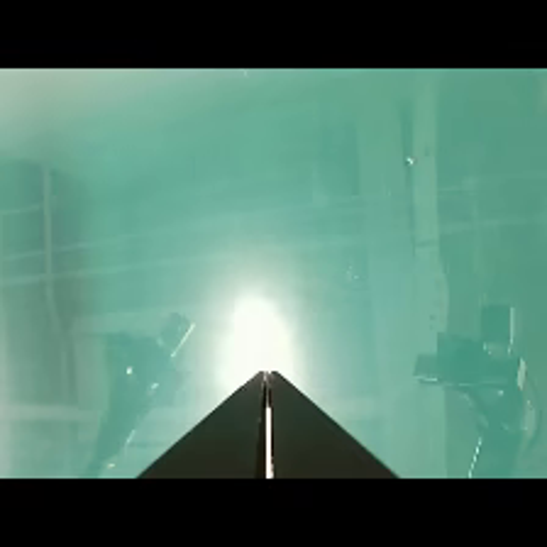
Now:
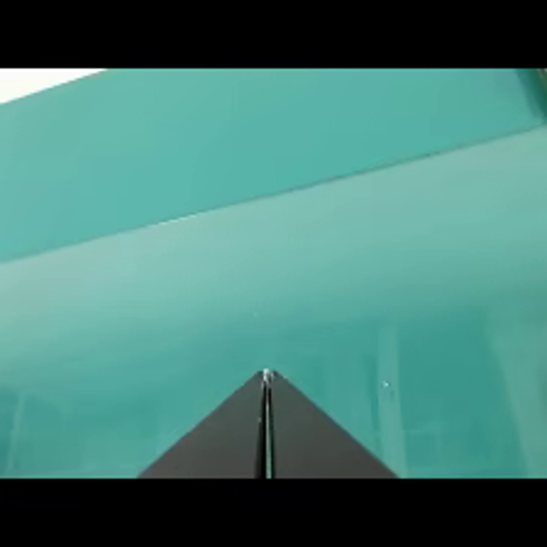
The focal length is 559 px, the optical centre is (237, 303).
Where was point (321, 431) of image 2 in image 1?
on the gripper
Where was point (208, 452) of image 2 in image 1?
on the gripper
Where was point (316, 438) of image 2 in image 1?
on the gripper
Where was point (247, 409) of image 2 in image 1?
on the gripper
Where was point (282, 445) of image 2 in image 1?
on the gripper
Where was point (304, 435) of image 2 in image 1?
on the gripper
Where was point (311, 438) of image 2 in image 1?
on the gripper
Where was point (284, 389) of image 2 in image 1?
on the gripper
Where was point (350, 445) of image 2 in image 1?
on the gripper
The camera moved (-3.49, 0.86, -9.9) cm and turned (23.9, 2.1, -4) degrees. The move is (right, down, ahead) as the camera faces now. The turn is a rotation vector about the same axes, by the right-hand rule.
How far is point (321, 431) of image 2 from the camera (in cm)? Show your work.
Same point in image 1: it moves with the camera, so can't triangulate
Estimated depth ≈ 12.3 cm
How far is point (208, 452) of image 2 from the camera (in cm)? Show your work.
Same point in image 1: it moves with the camera, so can't triangulate
Estimated depth ≈ 11.3 cm
